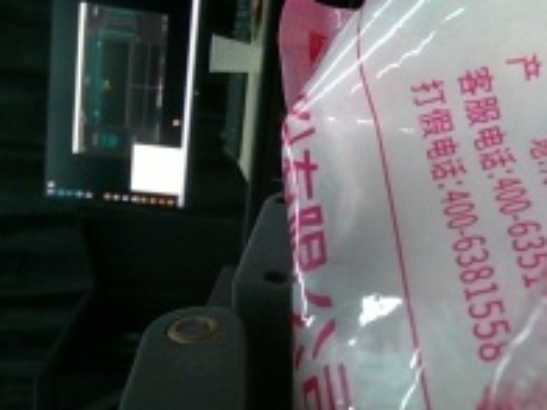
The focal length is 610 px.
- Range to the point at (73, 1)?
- It's about 174.2 cm away.
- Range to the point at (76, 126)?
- It's about 178.0 cm away.
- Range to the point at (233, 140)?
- It's about 163.4 cm away.
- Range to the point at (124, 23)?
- It's about 174.2 cm away.
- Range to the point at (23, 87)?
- It's about 196.8 cm away.
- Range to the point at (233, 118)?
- It's about 163.9 cm away.
